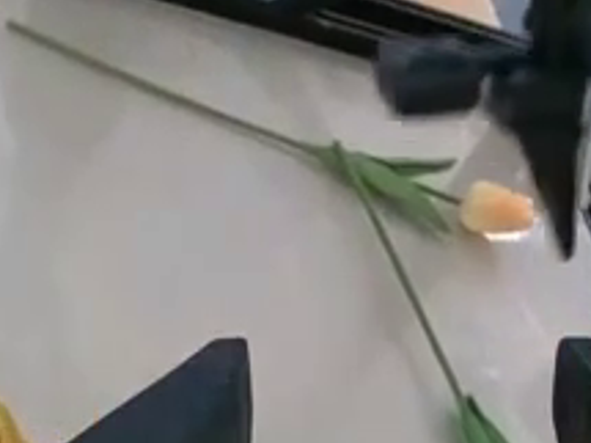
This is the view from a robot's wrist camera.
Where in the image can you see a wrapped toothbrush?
Wrapped toothbrush not found.
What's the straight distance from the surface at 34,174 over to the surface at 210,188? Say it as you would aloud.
Ten centimetres.
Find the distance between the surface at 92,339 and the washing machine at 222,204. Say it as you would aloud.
No washing machine visible.
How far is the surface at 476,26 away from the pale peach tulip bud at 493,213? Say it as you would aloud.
Twenty-five centimetres.
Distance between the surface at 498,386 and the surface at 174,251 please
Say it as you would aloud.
Nineteen centimetres.
